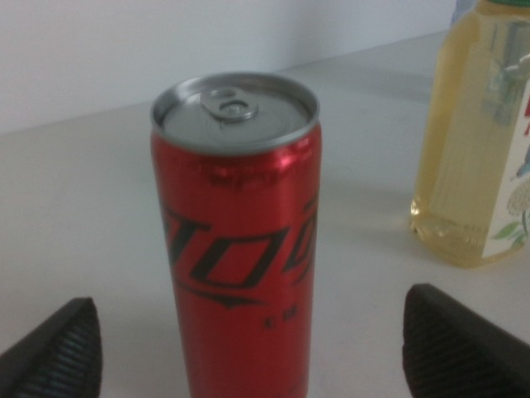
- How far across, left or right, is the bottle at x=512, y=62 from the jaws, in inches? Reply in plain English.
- The horizontal offset in the image from the tool tip to the bottle at x=512, y=62 is 4.9in to the right.
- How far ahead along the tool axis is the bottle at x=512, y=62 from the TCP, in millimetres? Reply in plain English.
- Moving straight along its axis, the tool tip reaches the level of the bottle at x=512, y=62 after 142mm.
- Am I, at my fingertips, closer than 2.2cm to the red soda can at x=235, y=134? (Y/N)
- N
